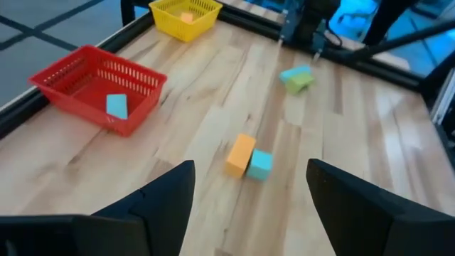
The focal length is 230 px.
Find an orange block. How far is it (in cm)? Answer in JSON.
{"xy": [237, 160], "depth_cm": 33.2}
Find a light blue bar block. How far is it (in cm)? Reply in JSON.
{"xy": [286, 74], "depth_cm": 51.3}
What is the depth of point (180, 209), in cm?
8.5
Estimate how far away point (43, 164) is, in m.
0.298
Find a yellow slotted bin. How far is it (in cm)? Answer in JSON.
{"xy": [173, 25], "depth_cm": 52.0}
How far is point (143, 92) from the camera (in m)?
0.400
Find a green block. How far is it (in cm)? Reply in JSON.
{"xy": [301, 80], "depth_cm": 49.8}
